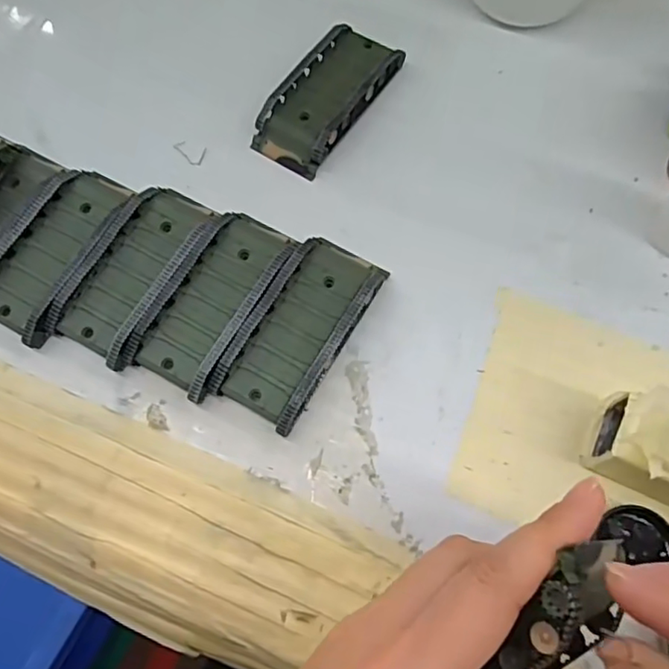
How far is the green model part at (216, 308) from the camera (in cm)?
28.6
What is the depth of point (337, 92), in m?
0.320
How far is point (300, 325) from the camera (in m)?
0.270
